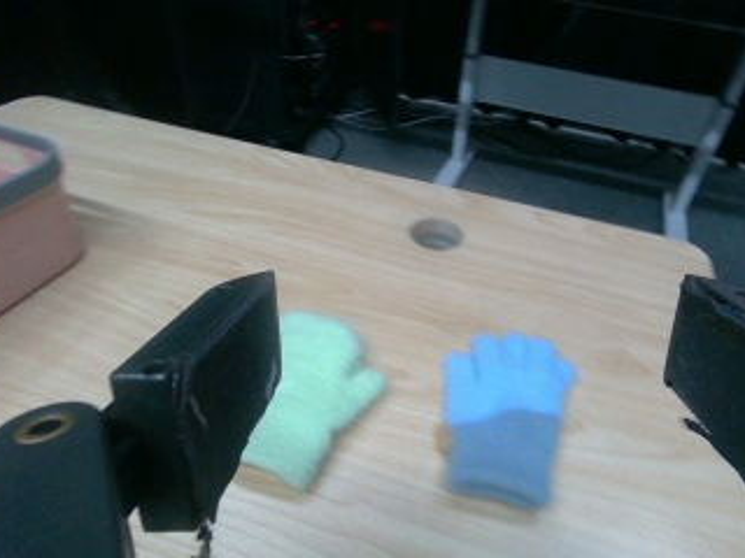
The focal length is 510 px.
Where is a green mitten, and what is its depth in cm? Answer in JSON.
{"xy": [315, 394], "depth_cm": 30.1}
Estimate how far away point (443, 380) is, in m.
0.341
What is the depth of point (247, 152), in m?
0.558
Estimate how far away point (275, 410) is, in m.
0.293
